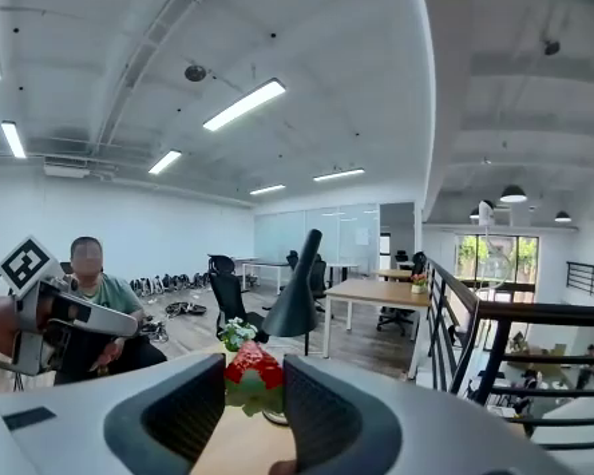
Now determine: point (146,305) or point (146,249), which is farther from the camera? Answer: point (146,249)
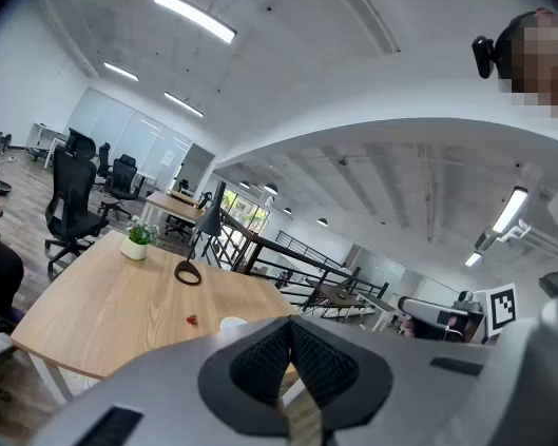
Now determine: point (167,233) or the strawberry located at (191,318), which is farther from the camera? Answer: point (167,233)
